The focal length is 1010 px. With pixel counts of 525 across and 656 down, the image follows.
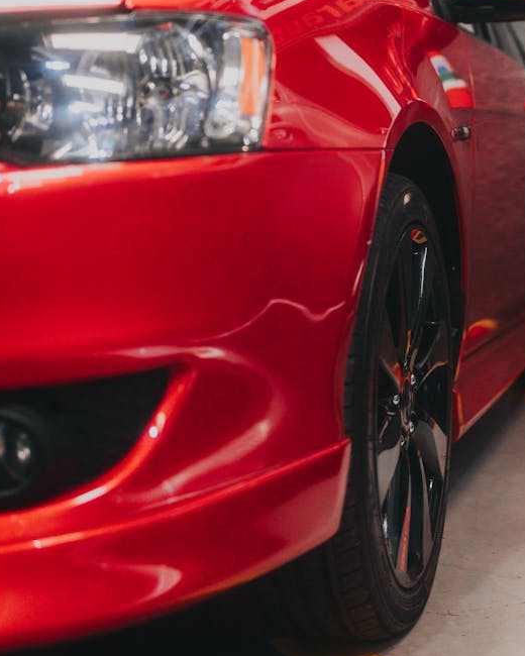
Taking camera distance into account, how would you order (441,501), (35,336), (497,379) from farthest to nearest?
(497,379) → (441,501) → (35,336)

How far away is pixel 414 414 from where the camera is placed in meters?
1.74

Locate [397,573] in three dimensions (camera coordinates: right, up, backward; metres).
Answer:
(0.21, -0.38, -1.57)

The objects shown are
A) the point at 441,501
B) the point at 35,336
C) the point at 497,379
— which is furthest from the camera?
the point at 497,379

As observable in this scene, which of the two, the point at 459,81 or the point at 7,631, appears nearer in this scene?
the point at 7,631

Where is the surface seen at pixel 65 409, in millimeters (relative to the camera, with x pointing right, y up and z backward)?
(-213, -88, -1107)

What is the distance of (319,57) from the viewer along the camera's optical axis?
1289 mm

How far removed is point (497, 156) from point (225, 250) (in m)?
1.31

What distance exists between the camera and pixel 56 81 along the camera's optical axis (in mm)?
1087

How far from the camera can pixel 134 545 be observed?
110 centimetres

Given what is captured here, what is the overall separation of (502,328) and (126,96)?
1594 mm

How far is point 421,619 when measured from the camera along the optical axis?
5.69 ft

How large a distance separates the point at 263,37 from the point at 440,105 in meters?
0.67

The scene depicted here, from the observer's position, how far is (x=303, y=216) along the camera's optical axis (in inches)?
46.9

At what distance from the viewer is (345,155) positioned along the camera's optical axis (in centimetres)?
129

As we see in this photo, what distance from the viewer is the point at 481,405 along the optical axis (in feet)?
7.19

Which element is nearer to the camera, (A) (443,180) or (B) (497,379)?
(A) (443,180)

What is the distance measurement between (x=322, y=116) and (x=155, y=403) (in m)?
0.42

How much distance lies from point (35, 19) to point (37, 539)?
22.0 inches

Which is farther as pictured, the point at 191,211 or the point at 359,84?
the point at 359,84

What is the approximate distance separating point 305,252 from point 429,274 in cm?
55

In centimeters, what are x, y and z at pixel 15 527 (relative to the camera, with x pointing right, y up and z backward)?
(-26, -21, -107)

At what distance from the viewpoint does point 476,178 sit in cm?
203
